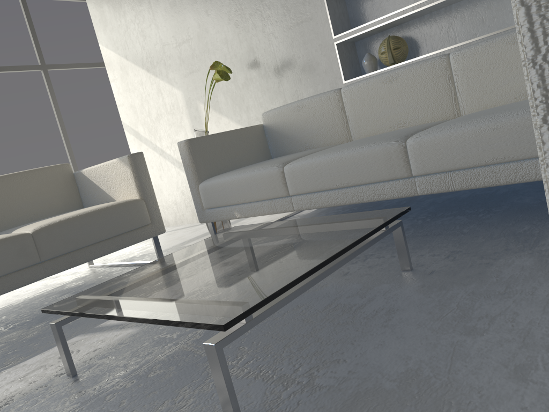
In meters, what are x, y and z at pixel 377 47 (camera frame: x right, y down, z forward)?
(0.59, -0.91, 2.73)

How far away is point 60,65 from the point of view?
4.81m

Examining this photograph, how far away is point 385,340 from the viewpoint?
39.8 inches

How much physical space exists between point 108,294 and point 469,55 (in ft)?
5.63

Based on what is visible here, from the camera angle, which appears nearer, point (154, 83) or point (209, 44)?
point (209, 44)

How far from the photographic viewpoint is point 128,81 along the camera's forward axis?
3.90 meters

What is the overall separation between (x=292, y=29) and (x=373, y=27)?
1.72 feet

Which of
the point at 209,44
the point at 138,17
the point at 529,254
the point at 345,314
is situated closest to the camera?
the point at 345,314

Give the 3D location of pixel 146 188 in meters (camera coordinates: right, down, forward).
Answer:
(-0.66, -0.09, 2.44)

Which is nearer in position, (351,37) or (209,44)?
(351,37)

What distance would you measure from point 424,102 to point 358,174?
0.64 m

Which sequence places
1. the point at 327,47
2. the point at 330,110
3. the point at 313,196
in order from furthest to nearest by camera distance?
1. the point at 327,47
2. the point at 330,110
3. the point at 313,196

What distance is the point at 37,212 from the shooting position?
2.60m

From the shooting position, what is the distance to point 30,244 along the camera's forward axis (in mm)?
1979

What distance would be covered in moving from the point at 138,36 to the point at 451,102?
8.39ft

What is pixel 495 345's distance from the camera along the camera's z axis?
2.90ft

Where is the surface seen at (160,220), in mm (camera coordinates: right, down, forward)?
(-597, 74, 2481)

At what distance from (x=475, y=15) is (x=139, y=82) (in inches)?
100

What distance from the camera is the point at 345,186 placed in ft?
6.10

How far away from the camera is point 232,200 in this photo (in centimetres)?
227

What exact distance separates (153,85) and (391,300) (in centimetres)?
304

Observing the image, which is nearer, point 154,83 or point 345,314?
point 345,314

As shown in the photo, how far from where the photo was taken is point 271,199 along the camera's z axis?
2146mm
